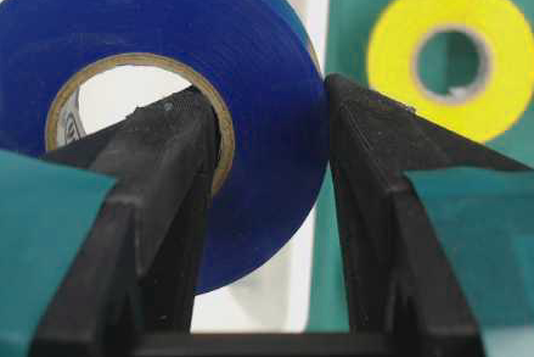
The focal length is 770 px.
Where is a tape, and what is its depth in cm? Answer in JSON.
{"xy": [483, 109], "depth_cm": 35.2}
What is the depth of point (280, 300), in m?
0.374
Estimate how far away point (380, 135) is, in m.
0.111
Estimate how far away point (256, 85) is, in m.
0.148
